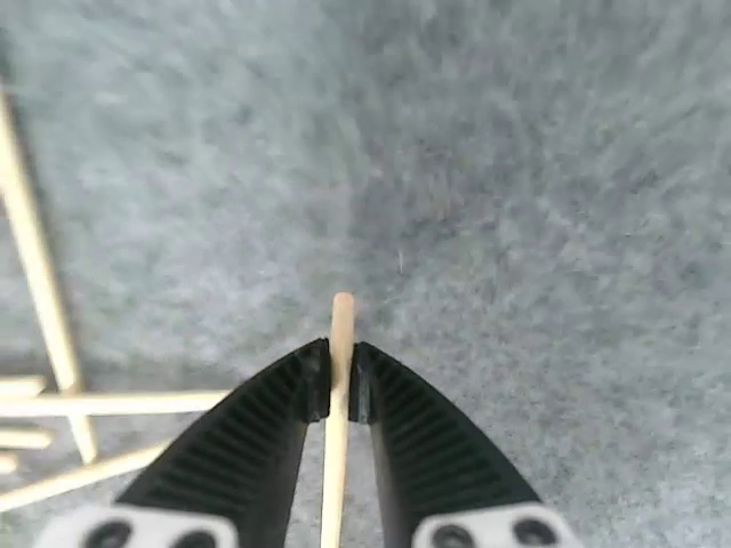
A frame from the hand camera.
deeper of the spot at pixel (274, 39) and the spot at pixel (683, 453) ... The spot at pixel (683, 453).
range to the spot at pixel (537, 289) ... 15.3 cm.
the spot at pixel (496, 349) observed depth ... 16.1 cm.
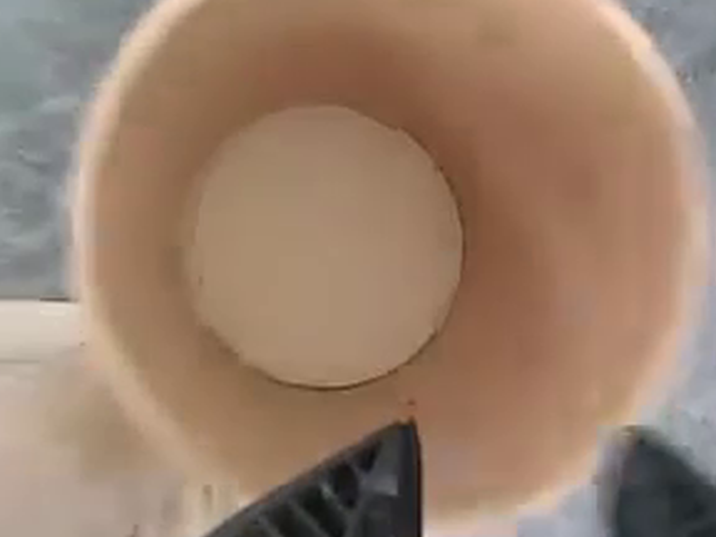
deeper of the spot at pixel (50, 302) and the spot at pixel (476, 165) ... The spot at pixel (50, 302).
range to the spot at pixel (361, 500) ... 11.8 cm.
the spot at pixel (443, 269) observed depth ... 23.1 cm.
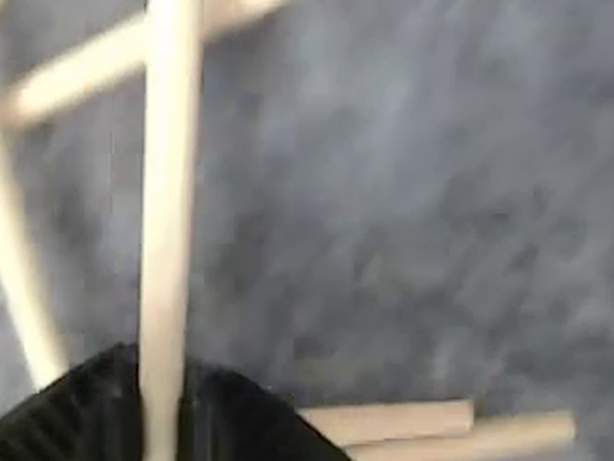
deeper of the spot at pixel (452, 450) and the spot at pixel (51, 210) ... The spot at pixel (452, 450).
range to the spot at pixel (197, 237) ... 12.5 cm.
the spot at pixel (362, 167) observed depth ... 12.1 cm.
